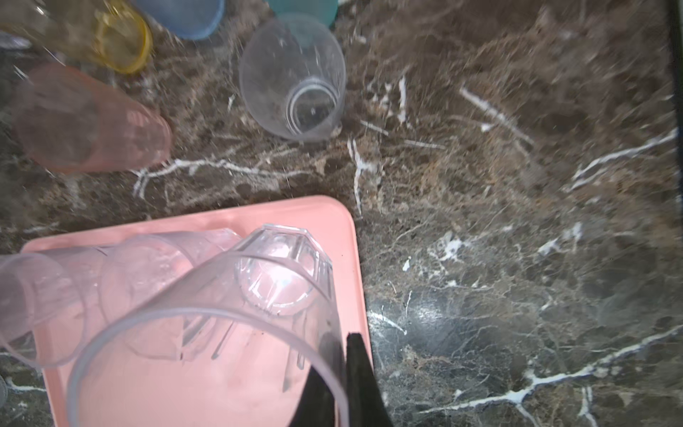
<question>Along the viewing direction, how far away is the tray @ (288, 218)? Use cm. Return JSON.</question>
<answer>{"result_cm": 24.6}</answer>
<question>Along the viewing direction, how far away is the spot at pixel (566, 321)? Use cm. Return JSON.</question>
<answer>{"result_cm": 23.7}</answer>
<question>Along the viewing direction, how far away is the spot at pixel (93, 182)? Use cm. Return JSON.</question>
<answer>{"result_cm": 26.6}</answer>
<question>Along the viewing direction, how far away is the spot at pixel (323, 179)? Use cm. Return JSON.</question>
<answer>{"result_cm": 24.5}</answer>
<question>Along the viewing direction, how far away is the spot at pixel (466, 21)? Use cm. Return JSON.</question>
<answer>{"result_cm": 22.1}</answer>
